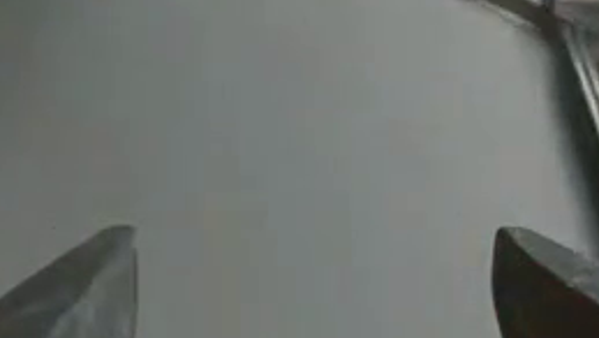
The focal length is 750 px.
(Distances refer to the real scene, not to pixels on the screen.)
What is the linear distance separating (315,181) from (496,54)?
213mm

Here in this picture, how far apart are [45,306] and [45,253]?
7.39 inches

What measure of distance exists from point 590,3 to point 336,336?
367 mm

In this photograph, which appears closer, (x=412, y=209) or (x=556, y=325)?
(x=556, y=325)

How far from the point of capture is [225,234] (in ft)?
0.99

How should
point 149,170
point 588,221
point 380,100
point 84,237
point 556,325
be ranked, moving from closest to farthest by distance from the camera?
point 556,325, point 84,237, point 149,170, point 380,100, point 588,221

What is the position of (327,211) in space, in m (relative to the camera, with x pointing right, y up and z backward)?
(0.012, -0.019, -0.341)

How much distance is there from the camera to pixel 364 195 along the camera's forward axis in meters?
0.36

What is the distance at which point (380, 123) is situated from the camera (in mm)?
396

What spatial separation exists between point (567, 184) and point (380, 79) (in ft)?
0.45

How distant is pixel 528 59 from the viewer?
1.717 feet

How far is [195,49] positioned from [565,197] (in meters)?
0.24

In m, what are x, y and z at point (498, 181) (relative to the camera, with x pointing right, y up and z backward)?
(0.109, -0.006, -0.424)

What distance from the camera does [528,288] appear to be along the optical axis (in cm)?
9.3

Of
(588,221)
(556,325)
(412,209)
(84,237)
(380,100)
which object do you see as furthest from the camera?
(588,221)

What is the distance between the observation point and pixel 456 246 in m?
0.37

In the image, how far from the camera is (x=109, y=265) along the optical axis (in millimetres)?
92

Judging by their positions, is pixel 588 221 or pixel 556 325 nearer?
pixel 556 325

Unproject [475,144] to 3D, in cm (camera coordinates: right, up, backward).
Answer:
(9.8, 1.4, -43.2)

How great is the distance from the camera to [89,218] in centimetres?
27.3

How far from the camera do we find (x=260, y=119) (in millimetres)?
350

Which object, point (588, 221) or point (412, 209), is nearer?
point (412, 209)

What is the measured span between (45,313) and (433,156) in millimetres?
343
